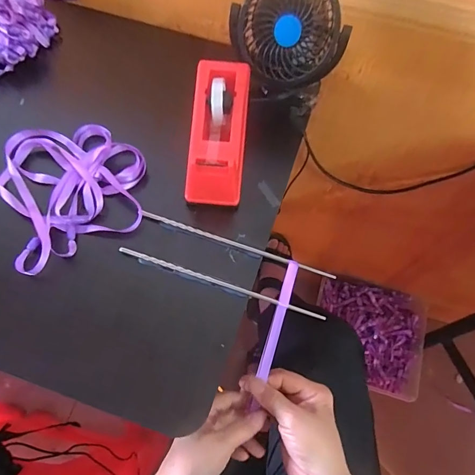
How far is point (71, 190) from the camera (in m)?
0.401
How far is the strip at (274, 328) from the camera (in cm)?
38.3
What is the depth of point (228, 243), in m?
0.389
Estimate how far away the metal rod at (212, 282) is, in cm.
37.7
